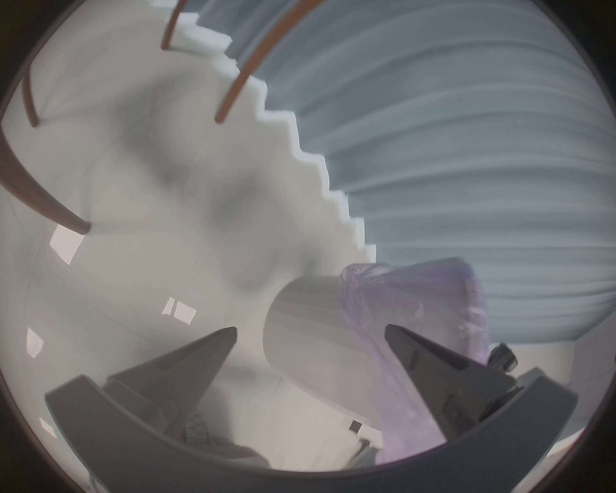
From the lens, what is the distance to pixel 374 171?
1.661 feet

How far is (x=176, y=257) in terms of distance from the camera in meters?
0.308

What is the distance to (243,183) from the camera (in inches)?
16.76

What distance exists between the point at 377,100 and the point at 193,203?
20.64 inches

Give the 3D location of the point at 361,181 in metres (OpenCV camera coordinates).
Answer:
(0.187, -0.231, 0.547)

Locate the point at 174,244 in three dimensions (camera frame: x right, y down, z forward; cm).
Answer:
(-29.6, -0.5, 30.4)

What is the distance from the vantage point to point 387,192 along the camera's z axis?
605 millimetres

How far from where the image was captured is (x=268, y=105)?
17.02 inches

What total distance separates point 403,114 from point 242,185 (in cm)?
47.2

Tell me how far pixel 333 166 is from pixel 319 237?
28.7 cm

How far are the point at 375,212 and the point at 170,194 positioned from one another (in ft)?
2.283

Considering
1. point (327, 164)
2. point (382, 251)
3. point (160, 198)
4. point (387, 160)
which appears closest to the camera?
point (160, 198)

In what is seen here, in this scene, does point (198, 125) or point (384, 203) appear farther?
point (384, 203)

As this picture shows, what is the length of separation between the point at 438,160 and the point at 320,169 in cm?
43.1

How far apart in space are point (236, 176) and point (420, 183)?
60.3cm

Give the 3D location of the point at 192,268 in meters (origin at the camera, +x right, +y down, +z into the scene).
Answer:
(-0.266, 0.050, 0.333)

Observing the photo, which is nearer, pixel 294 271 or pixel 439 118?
pixel 439 118

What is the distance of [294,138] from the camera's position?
531 millimetres

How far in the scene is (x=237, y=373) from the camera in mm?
381

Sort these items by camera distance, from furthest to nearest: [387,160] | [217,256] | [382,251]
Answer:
[382,251]
[387,160]
[217,256]

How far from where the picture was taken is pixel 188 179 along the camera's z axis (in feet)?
1.044

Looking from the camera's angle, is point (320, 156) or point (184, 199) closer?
point (184, 199)

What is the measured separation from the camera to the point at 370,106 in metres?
0.340
